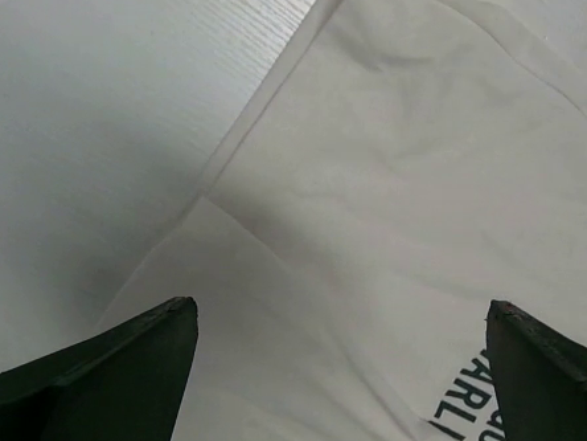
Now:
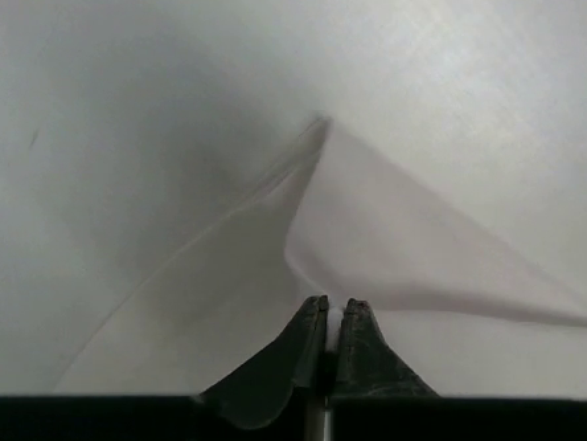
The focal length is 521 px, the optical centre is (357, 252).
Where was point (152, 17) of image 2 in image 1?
[18, 45]
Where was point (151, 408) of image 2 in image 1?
on the gripper
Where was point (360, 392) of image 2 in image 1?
on the gripper
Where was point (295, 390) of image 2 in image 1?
on the gripper
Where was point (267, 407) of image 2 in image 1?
on the gripper
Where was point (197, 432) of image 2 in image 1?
on the gripper
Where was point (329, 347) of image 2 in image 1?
on the gripper
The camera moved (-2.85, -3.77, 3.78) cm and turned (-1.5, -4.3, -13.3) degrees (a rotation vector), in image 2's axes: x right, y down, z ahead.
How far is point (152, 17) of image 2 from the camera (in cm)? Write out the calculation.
Same point in image 1: (18, 45)
Lens distortion: small
Without the rotation = (18, 45) rotated by (1.5, 4.3, 13.3) degrees = (123, -28)
Parallax in y = -28 - 17 = -45 px
Pixels from centre = -28 - 252 = -280 px
Depth = (focal length · move down - pixels from centre · move ahead) / parallax = (521 · (-3.77) - (-280) · 3.78) / (-45) = (-1964.17 - (-1058.4)) / (-45) = -905.77 / (-45) = 20.1 cm
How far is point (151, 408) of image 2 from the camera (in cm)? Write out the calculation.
Same point in image 1: it moves with the camera, so can't triangulate
Depth by eye ≈ 3.4 cm
